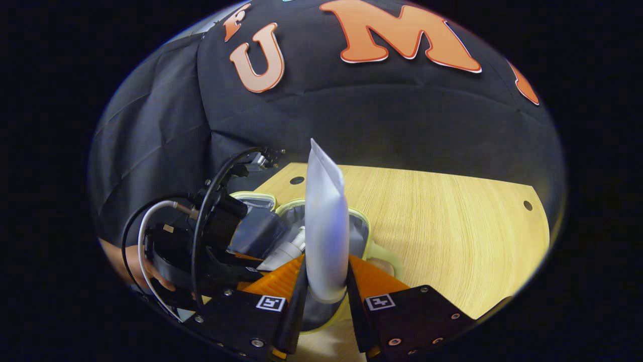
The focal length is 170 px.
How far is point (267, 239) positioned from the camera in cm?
28.5

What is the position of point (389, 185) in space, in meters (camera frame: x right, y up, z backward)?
(0.188, 0.002, -0.427)

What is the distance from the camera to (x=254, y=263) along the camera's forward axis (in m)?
0.175

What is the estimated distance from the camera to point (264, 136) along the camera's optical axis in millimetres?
574

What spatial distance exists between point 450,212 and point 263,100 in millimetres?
661

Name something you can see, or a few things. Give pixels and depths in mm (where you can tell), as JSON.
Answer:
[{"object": "wooden table", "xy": [451, 226], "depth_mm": 251}, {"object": "suitcase", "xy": [361, 226], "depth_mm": 273}, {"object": "white tube", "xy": [325, 220], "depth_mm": 92}, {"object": "pump bottle", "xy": [287, 249]}]

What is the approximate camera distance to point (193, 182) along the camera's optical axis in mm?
565

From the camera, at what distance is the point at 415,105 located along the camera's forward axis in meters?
0.290

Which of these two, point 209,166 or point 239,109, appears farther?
point 209,166

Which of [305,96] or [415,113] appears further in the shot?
[305,96]

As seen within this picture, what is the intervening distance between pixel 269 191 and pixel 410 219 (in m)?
0.444

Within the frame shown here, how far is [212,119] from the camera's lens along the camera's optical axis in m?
0.582

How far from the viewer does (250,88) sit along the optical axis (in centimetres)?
42.7

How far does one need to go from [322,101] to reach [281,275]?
448mm

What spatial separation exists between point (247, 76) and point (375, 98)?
1.454ft

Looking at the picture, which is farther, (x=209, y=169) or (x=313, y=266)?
(x=209, y=169)

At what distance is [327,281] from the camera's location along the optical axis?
0.096 metres

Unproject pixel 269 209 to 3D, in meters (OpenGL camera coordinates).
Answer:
(-0.119, -0.060, -0.345)
